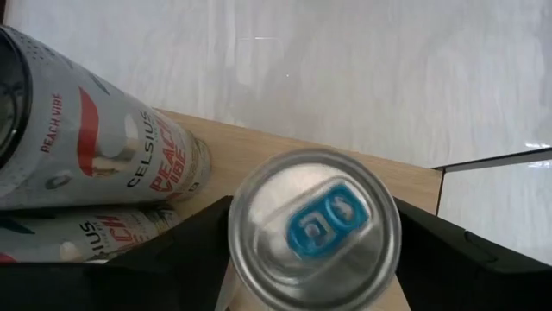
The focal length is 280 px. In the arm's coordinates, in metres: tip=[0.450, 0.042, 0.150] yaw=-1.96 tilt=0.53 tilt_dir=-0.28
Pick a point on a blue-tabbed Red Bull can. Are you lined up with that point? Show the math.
Blue-tabbed Red Bull can: pixel (314, 229)
Going straight down, the gripper lands at: (304, 207)
Gap right in the picture ≈ 0.002 m
Gap up in the picture ≈ -0.006 m
Picture right, in the arm's axes = (cos(yaw), sin(yaw)) = (cos(-1.96), sin(-1.96)) = (-0.379, -0.925)
Picture up, in the arm's axes = (-sin(yaw), cos(yaw)) = (0.925, -0.379)
Move = gap right * picture right + gap up * picture up = 0.002 * (-0.379, -0.925) + (-0.006) * (0.925, -0.379) = (-0.006, 0.000) m
Target = tip + move = (0.450, 0.042) + (-0.006, 0.000) = (0.444, 0.042) m
Length of the move = sqrt((-0.006)^2 + 0.000^2) = 0.006 m
Lined up (within 0.02 m)? 0.006 < 0.02, so yes
